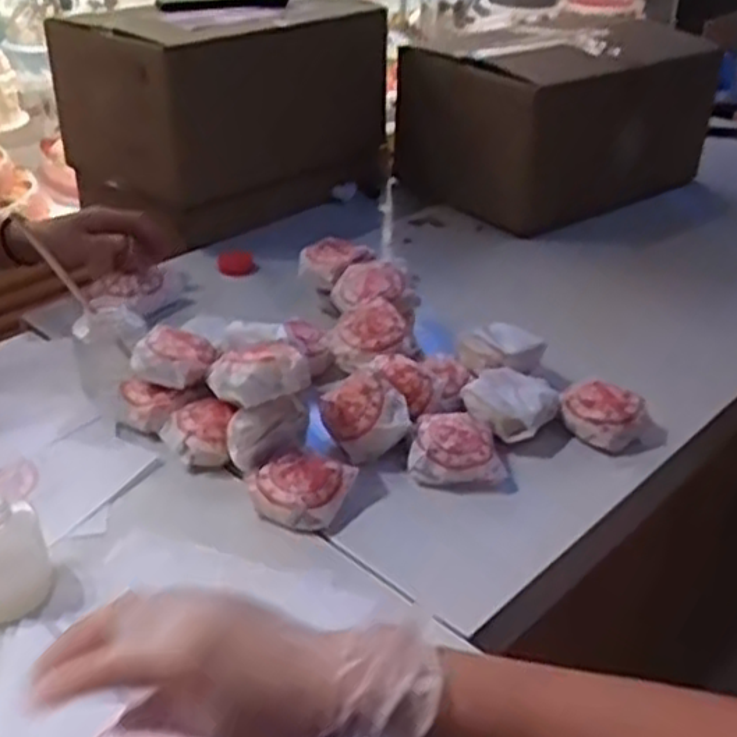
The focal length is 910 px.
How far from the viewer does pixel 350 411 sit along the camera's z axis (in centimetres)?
72.5

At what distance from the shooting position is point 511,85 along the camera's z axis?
39.74 inches

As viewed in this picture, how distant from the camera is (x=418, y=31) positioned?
2678 millimetres

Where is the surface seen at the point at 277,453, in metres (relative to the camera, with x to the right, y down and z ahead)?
(-0.070, 0.066, 0.703)

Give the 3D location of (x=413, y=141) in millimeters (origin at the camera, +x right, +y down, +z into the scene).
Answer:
(60, -305, 1216)

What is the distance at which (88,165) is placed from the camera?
3.574 ft

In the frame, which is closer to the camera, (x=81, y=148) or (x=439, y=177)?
(x=81, y=148)

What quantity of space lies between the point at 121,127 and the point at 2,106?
3.169 feet

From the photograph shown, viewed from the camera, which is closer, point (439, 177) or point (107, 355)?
point (107, 355)

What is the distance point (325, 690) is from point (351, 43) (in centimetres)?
87.4

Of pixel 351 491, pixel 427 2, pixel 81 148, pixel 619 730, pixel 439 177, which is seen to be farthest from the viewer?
pixel 427 2

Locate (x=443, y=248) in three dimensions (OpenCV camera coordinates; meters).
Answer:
(0.096, -0.154, 1.164)

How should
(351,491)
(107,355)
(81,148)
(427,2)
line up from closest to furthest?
(351,491) → (107,355) → (81,148) → (427,2)

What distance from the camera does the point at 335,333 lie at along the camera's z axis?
82.5 cm

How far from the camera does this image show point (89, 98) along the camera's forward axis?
103.2 cm

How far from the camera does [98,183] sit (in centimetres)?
109.7

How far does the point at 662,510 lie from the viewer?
0.876m

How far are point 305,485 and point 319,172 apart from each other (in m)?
0.575

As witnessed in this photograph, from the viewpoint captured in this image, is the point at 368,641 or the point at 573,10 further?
the point at 573,10

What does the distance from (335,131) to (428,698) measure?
85.6 centimetres

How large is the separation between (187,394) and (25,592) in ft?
0.705

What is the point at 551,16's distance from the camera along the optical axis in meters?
2.690

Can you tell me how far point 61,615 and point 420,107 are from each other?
2.654 ft
